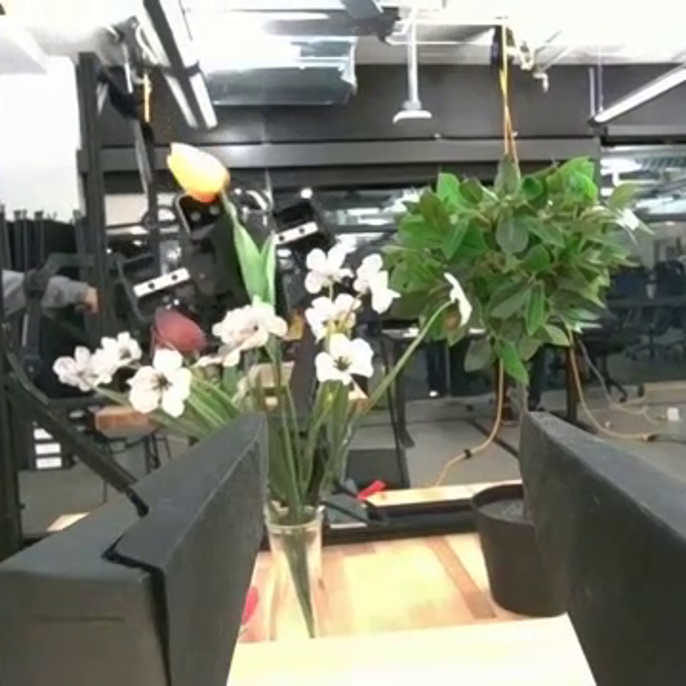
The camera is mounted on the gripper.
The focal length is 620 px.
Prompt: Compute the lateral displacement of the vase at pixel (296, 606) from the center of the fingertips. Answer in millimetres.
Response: left: 53

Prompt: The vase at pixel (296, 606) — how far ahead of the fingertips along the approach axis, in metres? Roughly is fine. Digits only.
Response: 0.28

